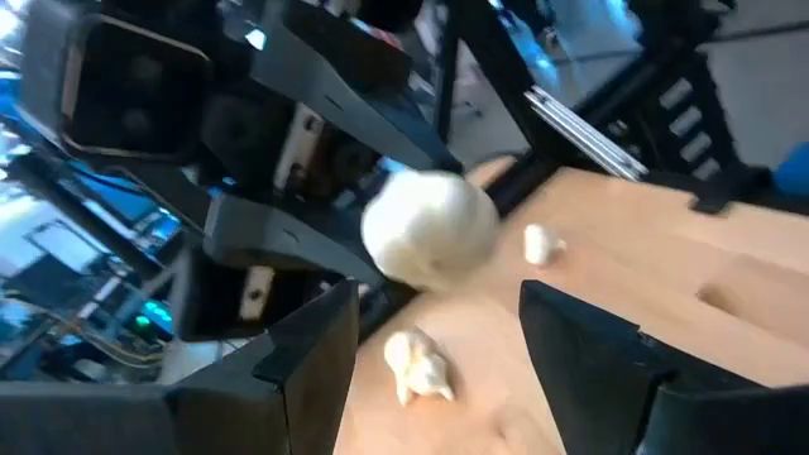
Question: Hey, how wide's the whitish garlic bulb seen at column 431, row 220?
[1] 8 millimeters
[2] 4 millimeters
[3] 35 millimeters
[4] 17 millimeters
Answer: [3] 35 millimeters

